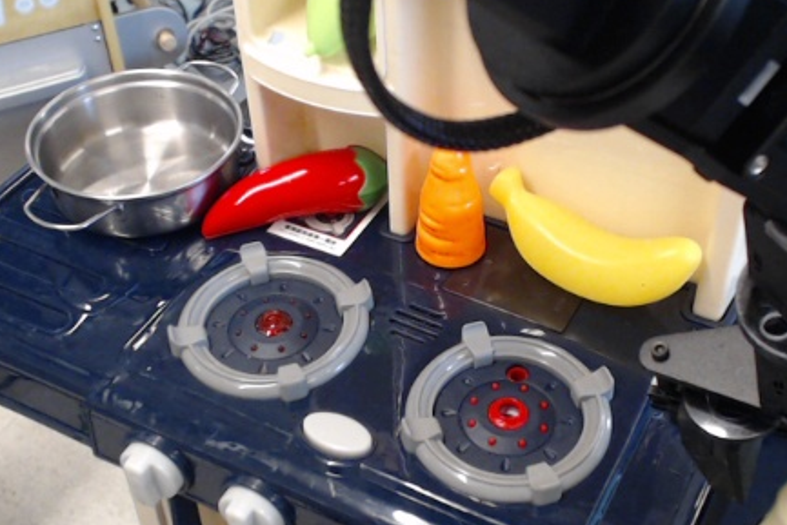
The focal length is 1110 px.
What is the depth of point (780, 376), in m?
0.288
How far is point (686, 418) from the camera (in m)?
0.327
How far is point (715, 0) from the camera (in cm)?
15.1
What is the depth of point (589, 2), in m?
0.151
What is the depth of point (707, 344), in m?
0.322
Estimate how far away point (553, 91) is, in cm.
16.6
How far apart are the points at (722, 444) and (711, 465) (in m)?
0.017
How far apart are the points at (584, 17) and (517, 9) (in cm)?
1.2
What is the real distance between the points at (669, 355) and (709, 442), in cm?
3.0
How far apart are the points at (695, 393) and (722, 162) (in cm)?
14.7
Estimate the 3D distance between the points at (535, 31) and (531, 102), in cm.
2.2
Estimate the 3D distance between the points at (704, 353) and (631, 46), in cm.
18.1
